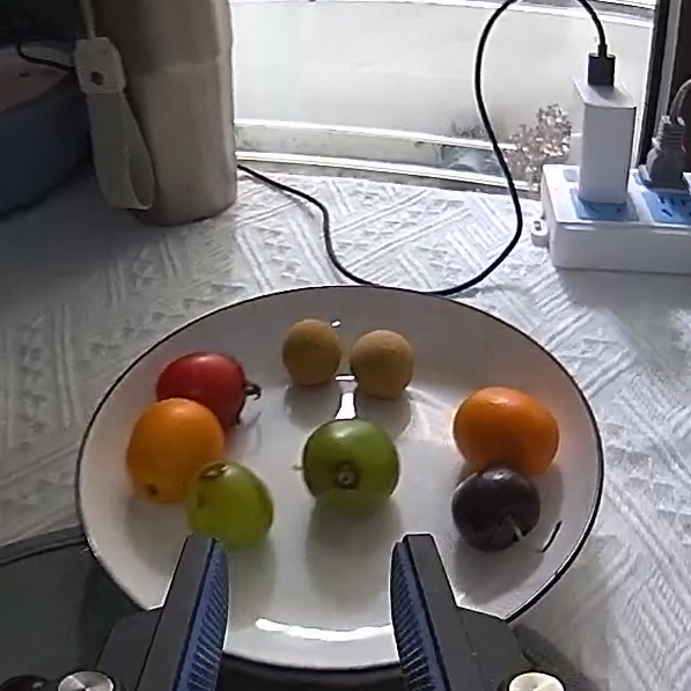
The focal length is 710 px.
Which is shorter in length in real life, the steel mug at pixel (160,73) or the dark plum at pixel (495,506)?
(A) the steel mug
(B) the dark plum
B

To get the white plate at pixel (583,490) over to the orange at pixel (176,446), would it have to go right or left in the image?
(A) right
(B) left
B

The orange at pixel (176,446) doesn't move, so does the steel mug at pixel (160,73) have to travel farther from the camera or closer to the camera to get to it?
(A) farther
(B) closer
B

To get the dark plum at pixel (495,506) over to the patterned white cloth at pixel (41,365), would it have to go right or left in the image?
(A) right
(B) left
B

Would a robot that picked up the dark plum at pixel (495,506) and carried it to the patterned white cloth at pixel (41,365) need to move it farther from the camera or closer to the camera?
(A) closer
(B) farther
B

